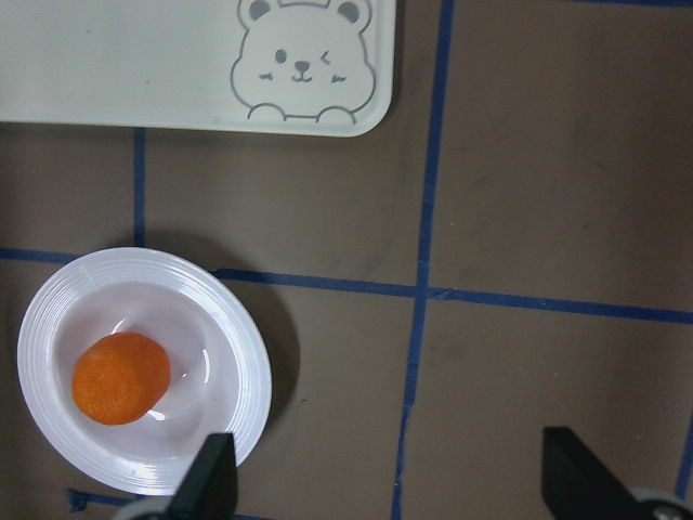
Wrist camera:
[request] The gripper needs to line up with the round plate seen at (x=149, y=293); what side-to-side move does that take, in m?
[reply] Left by 0.181 m.
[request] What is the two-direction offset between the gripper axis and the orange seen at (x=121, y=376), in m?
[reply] Left by 0.190 m / down by 0.059 m.
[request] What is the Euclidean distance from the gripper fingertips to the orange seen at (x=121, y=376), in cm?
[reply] 30.3 cm.
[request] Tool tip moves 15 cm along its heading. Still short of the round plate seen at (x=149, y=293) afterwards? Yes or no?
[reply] Yes.
